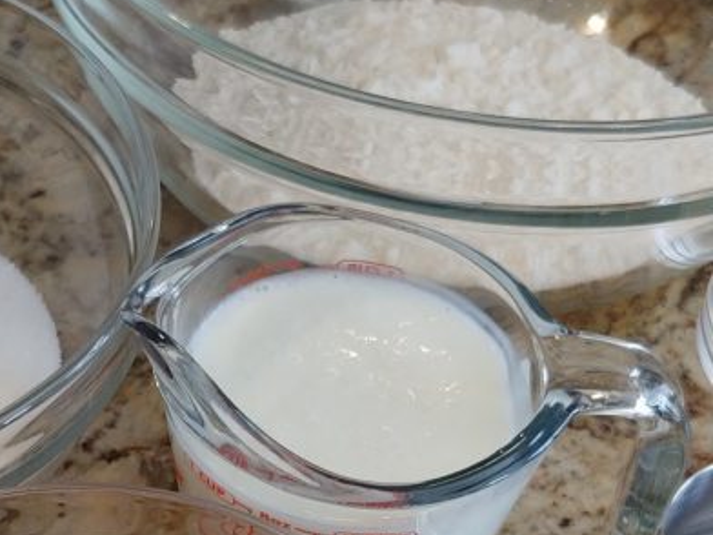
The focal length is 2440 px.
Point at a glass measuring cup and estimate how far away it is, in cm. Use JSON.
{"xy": [393, 506], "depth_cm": 55.9}
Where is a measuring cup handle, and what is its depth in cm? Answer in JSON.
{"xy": [641, 404], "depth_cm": 59.1}
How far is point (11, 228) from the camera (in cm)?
72.8
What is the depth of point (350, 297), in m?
0.62
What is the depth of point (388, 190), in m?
0.63
